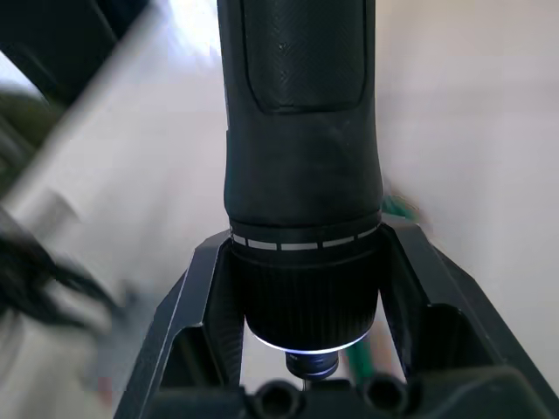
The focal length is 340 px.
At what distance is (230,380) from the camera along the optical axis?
0.067 meters

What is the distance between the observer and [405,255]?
2.69 inches

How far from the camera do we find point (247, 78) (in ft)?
0.221

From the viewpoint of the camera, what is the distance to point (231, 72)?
0.224 feet

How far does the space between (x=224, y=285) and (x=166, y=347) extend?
0.058ft

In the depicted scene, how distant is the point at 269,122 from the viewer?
0.225 feet

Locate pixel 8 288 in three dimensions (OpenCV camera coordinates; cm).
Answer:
(-16.0, 4.8, 19.7)

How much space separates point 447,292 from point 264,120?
0.048 m

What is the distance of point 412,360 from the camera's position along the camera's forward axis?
0.213ft

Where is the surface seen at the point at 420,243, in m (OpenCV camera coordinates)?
(0.030, 0.008, 0.072)

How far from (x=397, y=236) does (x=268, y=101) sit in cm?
4.0

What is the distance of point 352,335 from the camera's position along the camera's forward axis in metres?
0.083

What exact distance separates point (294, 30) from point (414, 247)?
0.049m

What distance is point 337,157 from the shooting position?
70 millimetres

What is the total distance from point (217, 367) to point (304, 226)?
32 mm

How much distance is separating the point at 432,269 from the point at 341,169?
0.087ft

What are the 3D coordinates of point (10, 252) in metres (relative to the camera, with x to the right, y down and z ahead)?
(-0.160, 0.027, 0.200)

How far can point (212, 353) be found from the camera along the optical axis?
0.063 metres
